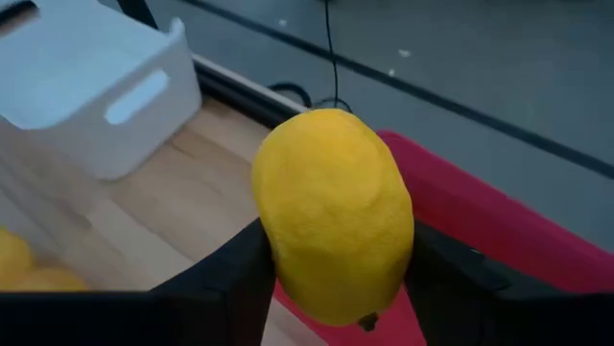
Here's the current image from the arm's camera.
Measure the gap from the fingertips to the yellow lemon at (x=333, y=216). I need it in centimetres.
3.4
